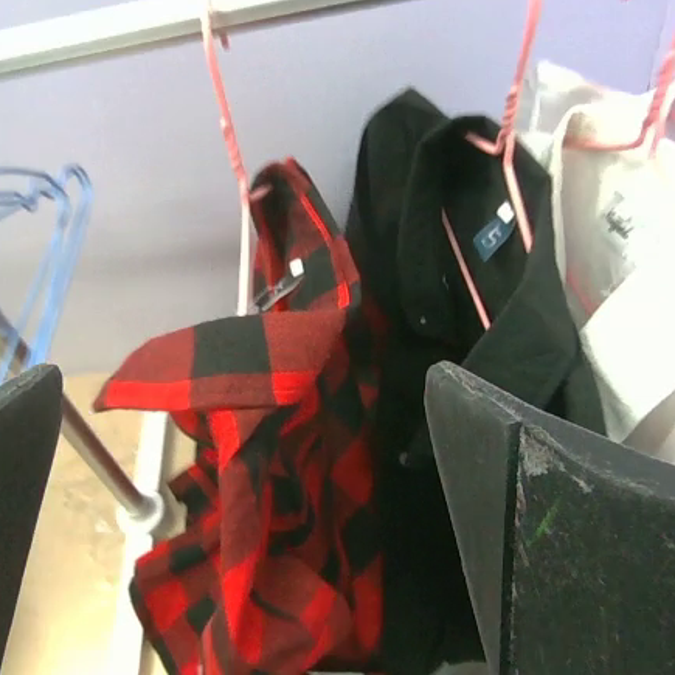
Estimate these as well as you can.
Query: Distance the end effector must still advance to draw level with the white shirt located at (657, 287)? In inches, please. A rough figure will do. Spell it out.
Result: Three inches.
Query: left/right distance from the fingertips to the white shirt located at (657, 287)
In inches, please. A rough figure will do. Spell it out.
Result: Seven inches to the right.
